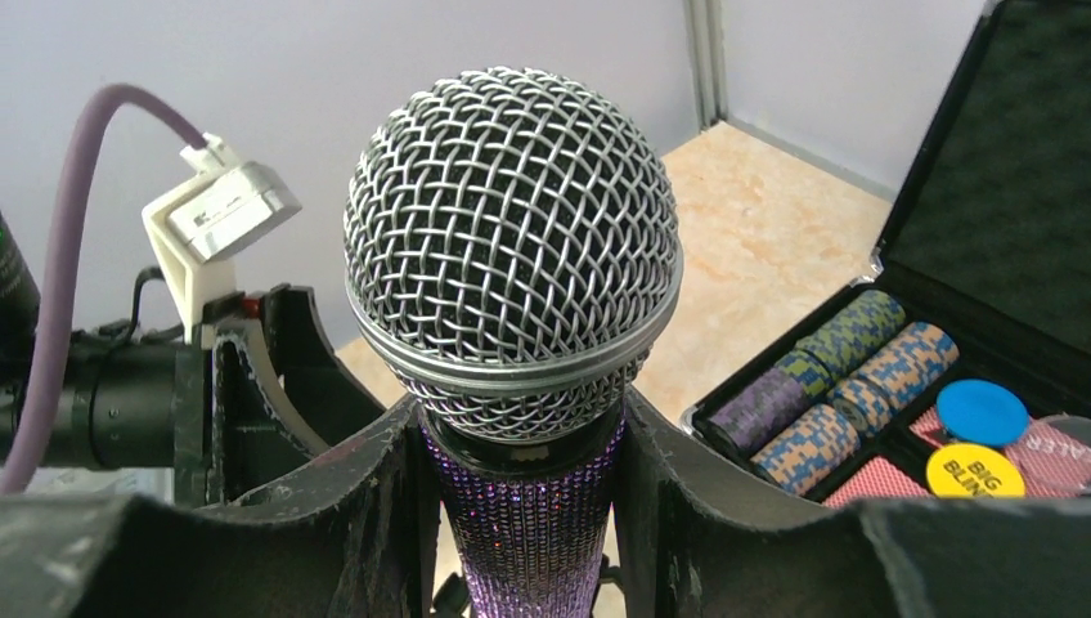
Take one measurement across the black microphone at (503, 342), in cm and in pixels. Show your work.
Actual size ~ 4.1 cm
Edge pixels: (369, 342), (651, 342)
Size in the image = 651 - 369 = 282 px
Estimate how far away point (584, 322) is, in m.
0.075
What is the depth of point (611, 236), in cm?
7.4
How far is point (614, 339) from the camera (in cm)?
7.9
